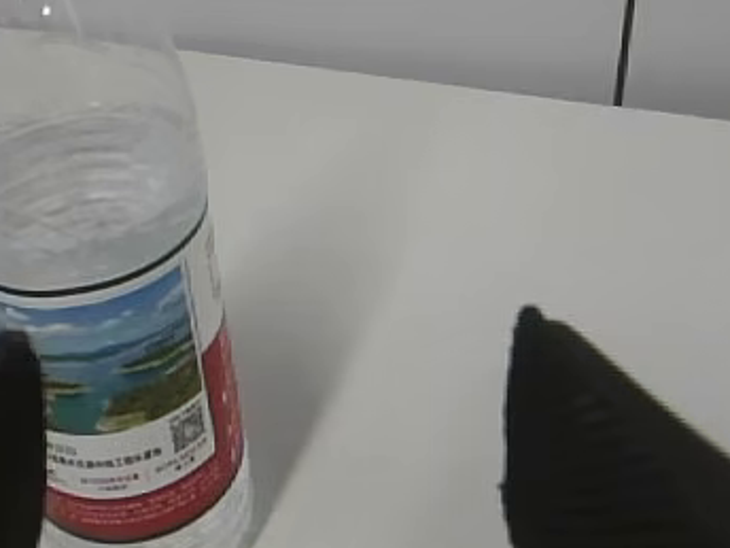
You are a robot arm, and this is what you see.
**Question:** Report the depth value at the spot at (202, 124). In m, please. No need to be exact. Digits only.
**Answer:** 0.50

**Question:** From where this photo was taken, how far away is the spot at (588, 512), in m? No need to be exact. Digits only.
**Answer:** 0.10

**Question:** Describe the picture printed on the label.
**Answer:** It shows blue-green water with green islands under a blue, cloudy sky.

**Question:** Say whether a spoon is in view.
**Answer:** No, there isn't one.

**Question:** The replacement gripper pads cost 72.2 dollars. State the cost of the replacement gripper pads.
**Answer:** 72.2 dollars

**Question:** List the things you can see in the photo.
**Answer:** A clear plastic bottle with a label stands on a white surface, with black gripper fingers at the edges.

**Question:** Is the bottle at (94, 275) nearer to the camera than the spot at (285, 411), or the other way round?
**Answer:** bottle at (94, 275)

